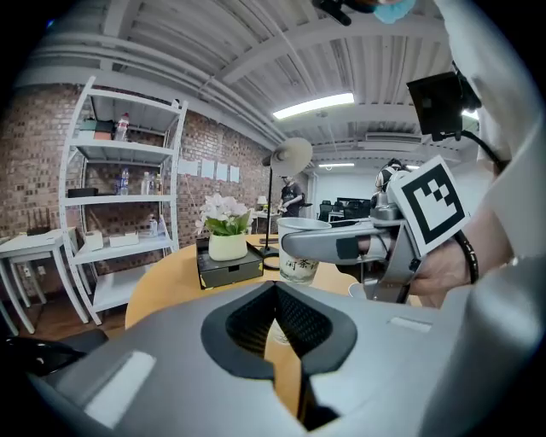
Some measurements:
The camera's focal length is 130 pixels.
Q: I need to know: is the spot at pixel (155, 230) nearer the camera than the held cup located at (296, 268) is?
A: nope
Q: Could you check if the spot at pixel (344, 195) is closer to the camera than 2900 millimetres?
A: nope
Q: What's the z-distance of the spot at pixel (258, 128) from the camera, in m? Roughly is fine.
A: 2.28 metres
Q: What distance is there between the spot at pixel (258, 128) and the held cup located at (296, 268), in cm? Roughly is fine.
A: 285 centimetres
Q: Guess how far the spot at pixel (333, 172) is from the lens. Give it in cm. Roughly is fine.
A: 492 centimetres
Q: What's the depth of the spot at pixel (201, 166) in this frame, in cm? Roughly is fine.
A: 172 centimetres
